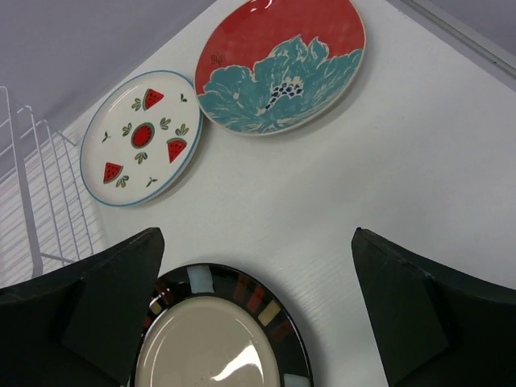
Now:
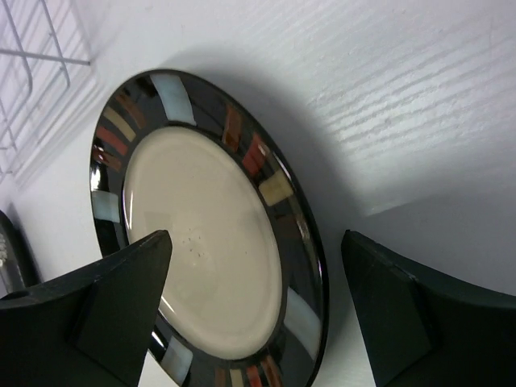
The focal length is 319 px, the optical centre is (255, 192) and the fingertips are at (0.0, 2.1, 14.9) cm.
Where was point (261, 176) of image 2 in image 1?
[260, 309]
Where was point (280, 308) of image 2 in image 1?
out of view
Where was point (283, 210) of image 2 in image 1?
[275, 323]
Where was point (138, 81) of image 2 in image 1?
[176, 272]
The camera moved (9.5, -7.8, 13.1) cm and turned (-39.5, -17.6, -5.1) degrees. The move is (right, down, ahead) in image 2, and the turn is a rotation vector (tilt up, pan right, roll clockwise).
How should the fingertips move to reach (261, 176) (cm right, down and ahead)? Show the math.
In image 1: (260, 309)
Lens distortion: small
Corrected for the turn = (260, 309) rotated by (39.5, 17.6, 5.1) degrees = (365, 83)
Parallax in x = 365 - 261 = 104 px
Pixels from centre = 365 - 255 = 110 px
Depth = (focal length * move right - pixels from centre * move ahead) / parallax = (319 * 9.5 - 110 * 13.1) / 104 = (3030.5 - 1441) / 104 = 1589.5 / 104 = 15.3 cm
Right of the camera = (x - centre x) * depth / focal length = (261 - 255) * 15.3 / 319 = 0.3 cm
Down from the camera = (y - centre y) * depth / focal length = (176 - 192) * 15.3 / 319 = -0.8 cm
Offset = (right, down, depth) - fingertips = (0.3, -0.8, 15.3) - (0.0, 2.1, 14.9) = (0.3, -2.9, 0.4) cm
Between the fingers? no
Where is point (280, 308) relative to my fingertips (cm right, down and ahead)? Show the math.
In image 1: out of view, so can't triangulate
Depth by eye: about 17.0 cm
Right of the camera = (x - centre x) * depth / focal length = (280 - 255) * 17.0 / 319 = 1.3 cm
Down from the camera = (y - centre y) * depth / focal length = (308 - 192) * 17.0 / 319 = 6.2 cm
Offset = (right, down, depth) - fingertips = (1.3, 6.2, 17.0) - (0.0, 2.1, 14.9) = (1.3, 4.1, 2.1) cm
Between the fingers? no
